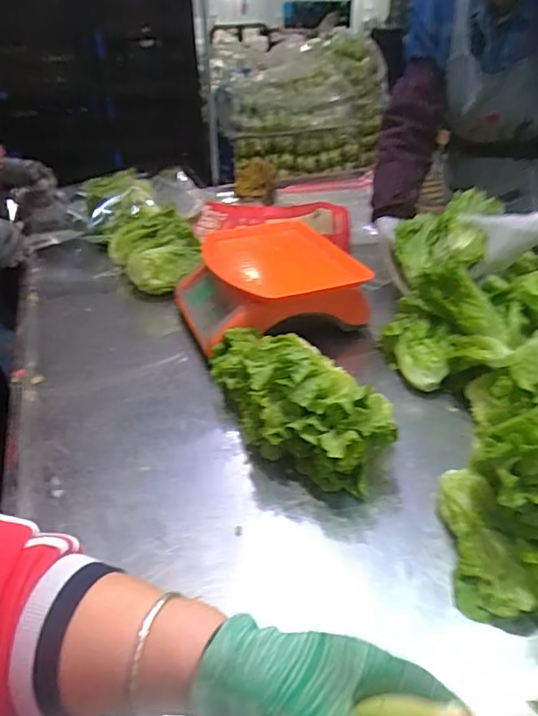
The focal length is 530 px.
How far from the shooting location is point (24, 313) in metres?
1.084

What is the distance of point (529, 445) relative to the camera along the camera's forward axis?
0.479 meters

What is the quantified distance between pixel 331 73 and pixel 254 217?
1245 millimetres

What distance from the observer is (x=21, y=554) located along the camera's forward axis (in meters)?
0.318

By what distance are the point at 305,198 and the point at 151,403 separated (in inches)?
39.65

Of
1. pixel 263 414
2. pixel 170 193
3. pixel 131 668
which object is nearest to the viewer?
pixel 131 668

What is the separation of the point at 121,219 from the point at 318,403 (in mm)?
842

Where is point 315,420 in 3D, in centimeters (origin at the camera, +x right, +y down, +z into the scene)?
(5.5, 7.3, 62.3)

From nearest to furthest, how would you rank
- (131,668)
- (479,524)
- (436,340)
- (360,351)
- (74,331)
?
(131,668) → (479,524) → (436,340) → (360,351) → (74,331)

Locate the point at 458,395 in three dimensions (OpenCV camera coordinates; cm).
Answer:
(28.0, 5.5, 78.3)

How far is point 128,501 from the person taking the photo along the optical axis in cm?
63.5

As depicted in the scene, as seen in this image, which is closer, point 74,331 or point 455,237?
point 455,237

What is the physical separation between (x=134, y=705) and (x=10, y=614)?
86mm

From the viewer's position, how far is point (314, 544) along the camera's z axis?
0.589 metres

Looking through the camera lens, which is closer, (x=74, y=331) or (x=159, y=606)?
(x=159, y=606)

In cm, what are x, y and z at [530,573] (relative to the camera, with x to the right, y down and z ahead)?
(24.2, 20.0, 49.2)

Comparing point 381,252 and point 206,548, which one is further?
point 381,252

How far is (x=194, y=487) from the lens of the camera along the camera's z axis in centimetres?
65.2

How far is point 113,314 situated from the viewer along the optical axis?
107.4 centimetres

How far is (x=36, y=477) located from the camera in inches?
26.16

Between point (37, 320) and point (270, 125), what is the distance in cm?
166.6

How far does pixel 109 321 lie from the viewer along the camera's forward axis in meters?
1.034

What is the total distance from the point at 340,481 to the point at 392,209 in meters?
0.662
